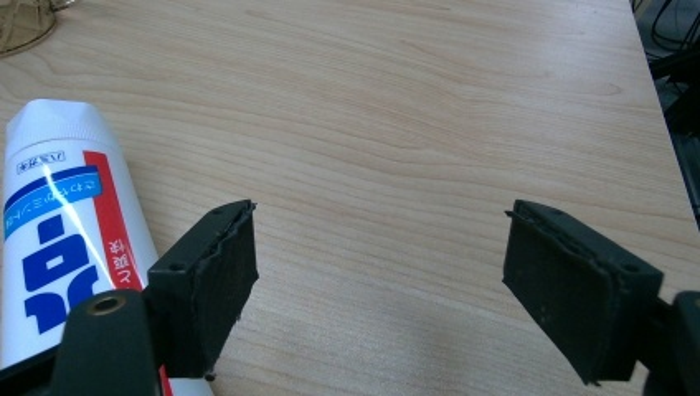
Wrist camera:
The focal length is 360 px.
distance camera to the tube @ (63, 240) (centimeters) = 11.3
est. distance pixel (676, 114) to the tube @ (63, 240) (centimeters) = 135.1
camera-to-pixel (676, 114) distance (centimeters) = 99.0
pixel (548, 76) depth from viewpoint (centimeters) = 22.5
